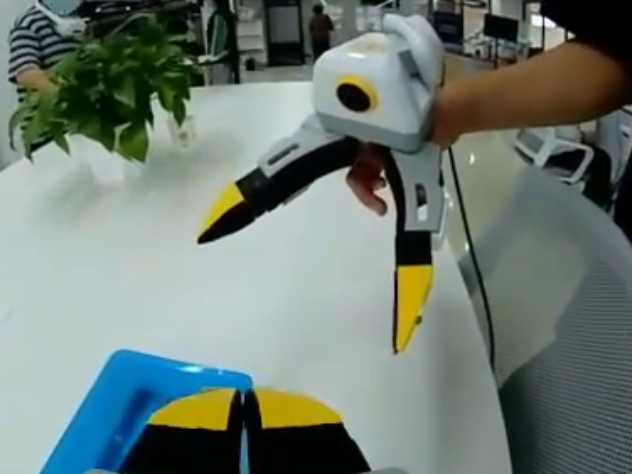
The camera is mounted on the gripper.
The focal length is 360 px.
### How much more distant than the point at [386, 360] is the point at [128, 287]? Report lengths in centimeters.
7.0 cm

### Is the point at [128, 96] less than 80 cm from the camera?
Yes

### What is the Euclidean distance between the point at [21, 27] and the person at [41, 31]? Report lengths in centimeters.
9.9 cm

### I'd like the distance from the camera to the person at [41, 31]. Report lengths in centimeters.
90.9 cm

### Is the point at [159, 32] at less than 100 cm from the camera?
Yes

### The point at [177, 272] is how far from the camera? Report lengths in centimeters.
42.8 cm

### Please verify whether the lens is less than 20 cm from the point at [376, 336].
No

